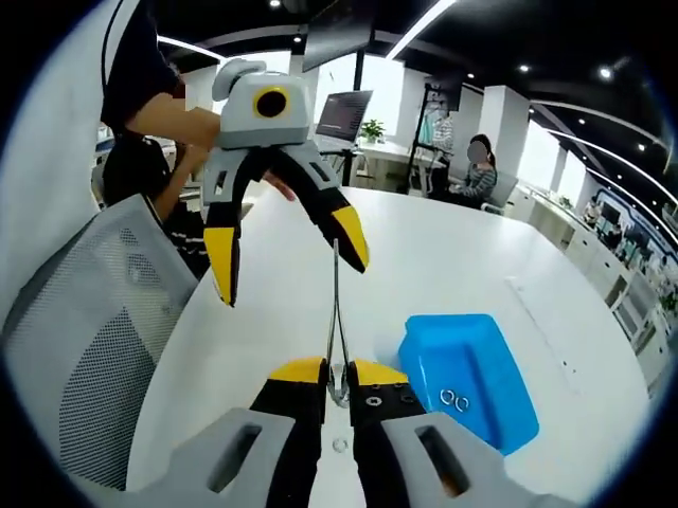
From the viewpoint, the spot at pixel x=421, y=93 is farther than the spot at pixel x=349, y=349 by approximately 3.036 meters.
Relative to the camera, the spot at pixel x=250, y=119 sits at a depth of 0.138 meters.
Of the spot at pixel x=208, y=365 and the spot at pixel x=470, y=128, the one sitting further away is the spot at pixel x=470, y=128.
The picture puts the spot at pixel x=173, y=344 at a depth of 0.195 meters.
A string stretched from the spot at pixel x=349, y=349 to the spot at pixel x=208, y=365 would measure 0.159 meters.
